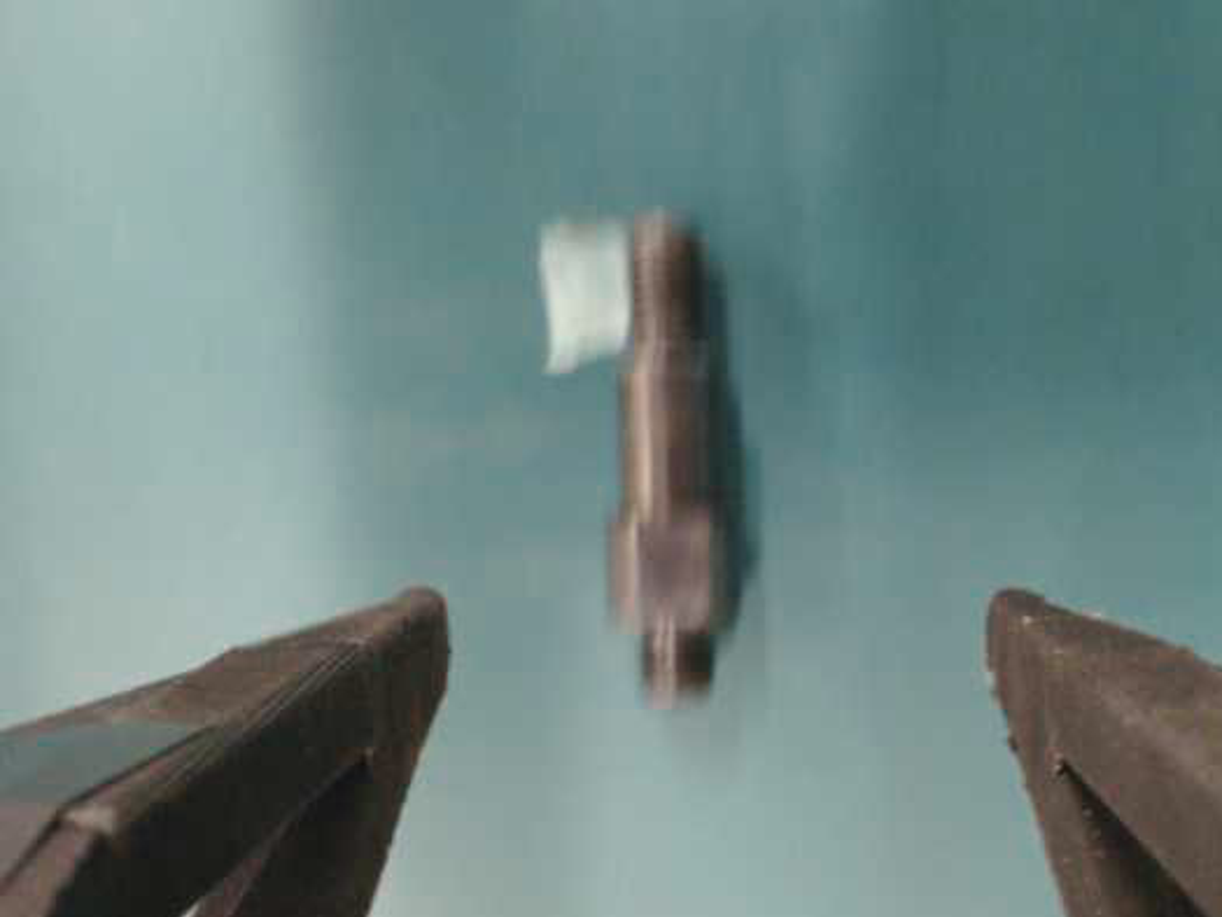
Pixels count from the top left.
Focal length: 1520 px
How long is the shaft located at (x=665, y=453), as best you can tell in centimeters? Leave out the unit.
7.1
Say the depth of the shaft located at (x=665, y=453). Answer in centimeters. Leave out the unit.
21.5
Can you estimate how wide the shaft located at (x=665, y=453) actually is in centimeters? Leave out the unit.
1.2
